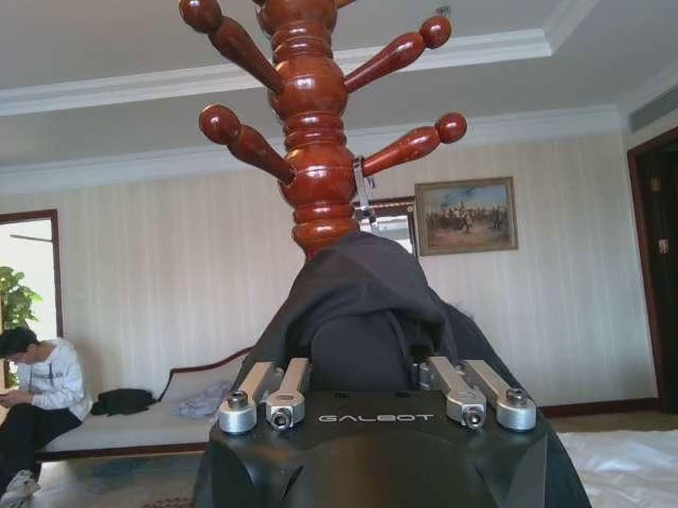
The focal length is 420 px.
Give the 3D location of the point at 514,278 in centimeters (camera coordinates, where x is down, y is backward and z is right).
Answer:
(16.0, -345.8, 142.9)

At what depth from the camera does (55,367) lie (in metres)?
2.780

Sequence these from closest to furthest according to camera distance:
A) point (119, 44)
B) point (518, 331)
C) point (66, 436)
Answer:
point (119, 44) < point (66, 436) < point (518, 331)

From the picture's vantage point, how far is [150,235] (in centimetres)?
359.7

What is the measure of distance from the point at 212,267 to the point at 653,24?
339.7 centimetres

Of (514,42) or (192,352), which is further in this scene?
(192,352)

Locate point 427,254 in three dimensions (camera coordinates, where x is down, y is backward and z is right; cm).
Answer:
(-4.2, -347.6, 71.0)

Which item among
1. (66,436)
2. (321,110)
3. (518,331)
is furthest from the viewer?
(518,331)

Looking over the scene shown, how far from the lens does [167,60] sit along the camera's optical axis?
2416mm

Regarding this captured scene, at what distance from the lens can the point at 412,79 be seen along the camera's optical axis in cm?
269.7

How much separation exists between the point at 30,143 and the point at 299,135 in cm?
364.4

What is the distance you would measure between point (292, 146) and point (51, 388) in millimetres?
3153

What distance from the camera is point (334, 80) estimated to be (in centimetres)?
41.9

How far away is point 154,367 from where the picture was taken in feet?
11.561

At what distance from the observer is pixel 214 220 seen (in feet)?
11.753

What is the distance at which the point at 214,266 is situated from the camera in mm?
3562

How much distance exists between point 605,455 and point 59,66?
3170 millimetres

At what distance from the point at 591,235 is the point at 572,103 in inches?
42.98

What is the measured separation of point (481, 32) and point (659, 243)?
2.253m

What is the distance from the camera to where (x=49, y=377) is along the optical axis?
2.757 meters

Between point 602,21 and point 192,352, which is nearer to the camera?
point 602,21

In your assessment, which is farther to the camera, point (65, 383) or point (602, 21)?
point (65, 383)

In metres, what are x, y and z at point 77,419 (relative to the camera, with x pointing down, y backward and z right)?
(1.123, -2.896, -1.850)
